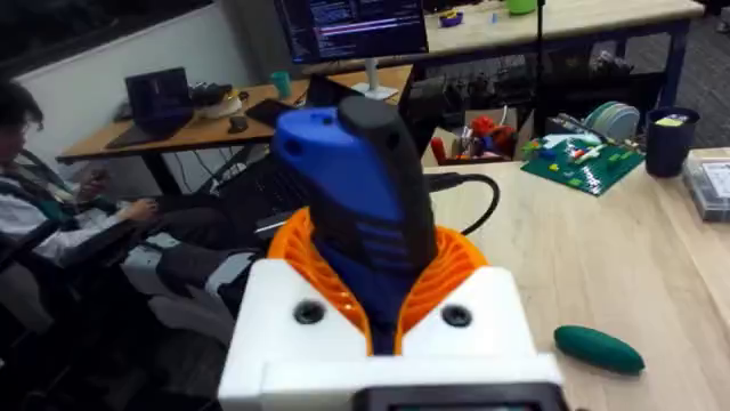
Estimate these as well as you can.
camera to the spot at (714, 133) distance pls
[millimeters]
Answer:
Looks like 2365 millimeters.
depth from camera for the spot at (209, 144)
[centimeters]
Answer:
It's 166.1 centimeters away.
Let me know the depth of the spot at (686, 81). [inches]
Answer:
Estimated at 116.1 inches.
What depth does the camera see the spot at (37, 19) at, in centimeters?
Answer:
203.0 centimeters or so.
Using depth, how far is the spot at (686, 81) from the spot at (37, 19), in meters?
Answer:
I'd say 3.965 meters.
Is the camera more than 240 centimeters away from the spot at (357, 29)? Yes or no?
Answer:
no
